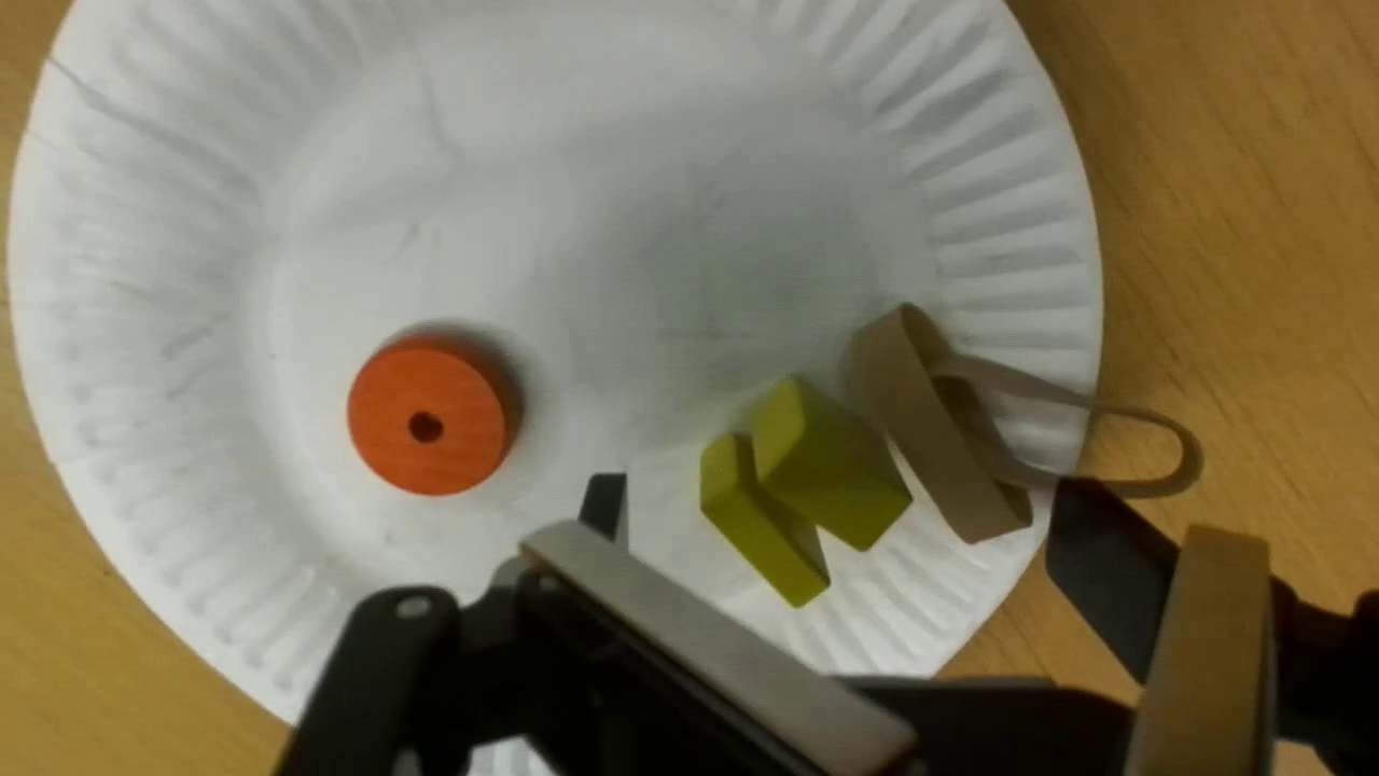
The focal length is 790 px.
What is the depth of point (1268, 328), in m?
0.184
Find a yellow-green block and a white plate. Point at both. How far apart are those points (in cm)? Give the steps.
Yellow-green block: pixel (768, 531), depth ≈ 16.6 cm
White plate: pixel (643, 184), depth ≈ 17.1 cm
Difference in the image plane ≈ 7.9 cm
Depth difference = 17.1 − 16.6 = 0.5 cm
Distance = √(difference in the image plane² + depth difference²) = √(7.9² + 0.5²) = 7.9 cm
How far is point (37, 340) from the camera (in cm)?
16.1
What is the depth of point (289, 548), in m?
0.193
